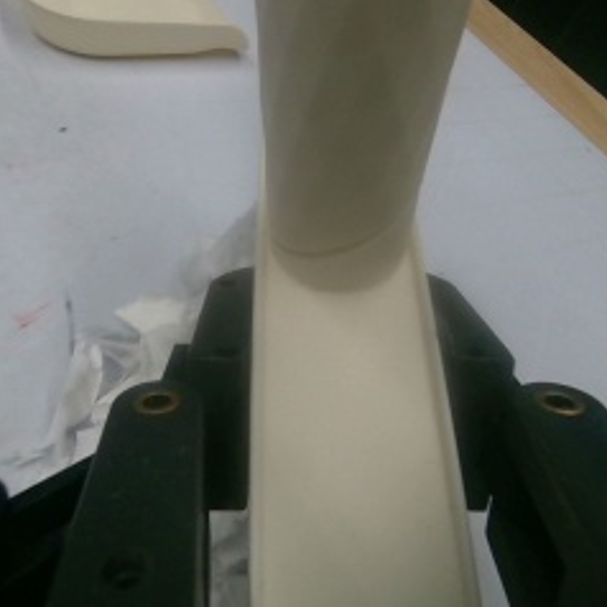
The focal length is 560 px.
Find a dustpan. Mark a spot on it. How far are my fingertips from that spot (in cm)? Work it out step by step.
Where the fingertips would meet: at (325, 333), depth ≈ 11.2 cm
Dustpan: at (98, 26), depth ≈ 24.6 cm
Forward = object depth - fingertip depth = 24.6 - 11.2 = 13.4 cm
Right of the fingertips ≈ -9.1 cm
Down from the fingertips ≈ -12.9 cm
Straight-line distance = √(forward² + right² + down²) = √(13.4² + (-9.1)² + (-12.9)²) = 20.7 cm
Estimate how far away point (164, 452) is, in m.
0.06
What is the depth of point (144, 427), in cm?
6.7
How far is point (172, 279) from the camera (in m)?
0.19
